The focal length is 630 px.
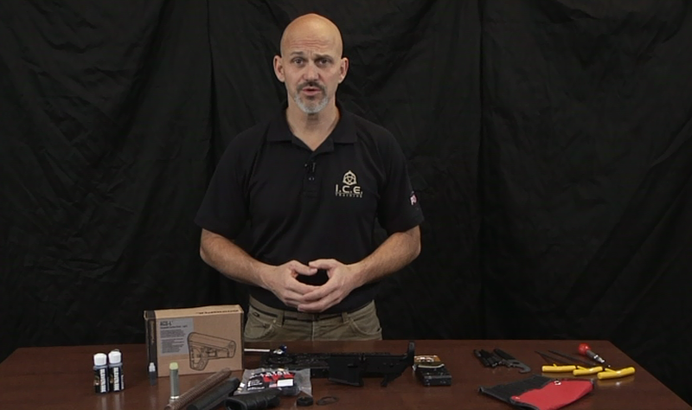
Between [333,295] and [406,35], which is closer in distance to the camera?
[333,295]

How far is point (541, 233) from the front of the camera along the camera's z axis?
9.27 ft

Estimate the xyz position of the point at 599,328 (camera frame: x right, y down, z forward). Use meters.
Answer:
(1.16, 0.56, 2.85)

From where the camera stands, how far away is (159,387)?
5.17 ft

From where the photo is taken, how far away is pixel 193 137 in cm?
272

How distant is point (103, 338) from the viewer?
110 inches

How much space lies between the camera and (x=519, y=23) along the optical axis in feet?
9.07

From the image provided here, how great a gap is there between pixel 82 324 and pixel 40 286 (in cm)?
24

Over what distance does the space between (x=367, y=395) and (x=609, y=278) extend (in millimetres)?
1736

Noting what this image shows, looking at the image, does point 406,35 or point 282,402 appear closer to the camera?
point 282,402

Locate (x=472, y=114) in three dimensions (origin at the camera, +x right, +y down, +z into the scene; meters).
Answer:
(0.57, -0.41, 2.81)

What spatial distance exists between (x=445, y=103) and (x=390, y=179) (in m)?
0.73

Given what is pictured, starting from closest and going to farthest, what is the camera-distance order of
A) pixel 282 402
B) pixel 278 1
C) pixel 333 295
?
pixel 282 402 → pixel 333 295 → pixel 278 1

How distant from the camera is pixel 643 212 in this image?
9.20 ft

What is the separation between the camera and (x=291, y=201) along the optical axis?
2131mm

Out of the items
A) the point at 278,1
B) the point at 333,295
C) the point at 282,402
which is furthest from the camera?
the point at 278,1

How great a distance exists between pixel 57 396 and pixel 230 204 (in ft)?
2.84

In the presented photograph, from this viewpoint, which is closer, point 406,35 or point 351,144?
point 351,144

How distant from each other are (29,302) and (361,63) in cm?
179

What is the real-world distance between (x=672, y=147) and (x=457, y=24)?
43.2 inches

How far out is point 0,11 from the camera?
2.61 meters

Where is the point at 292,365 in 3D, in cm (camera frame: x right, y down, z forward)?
(-14, 42, 166)

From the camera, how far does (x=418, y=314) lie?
2.88 meters
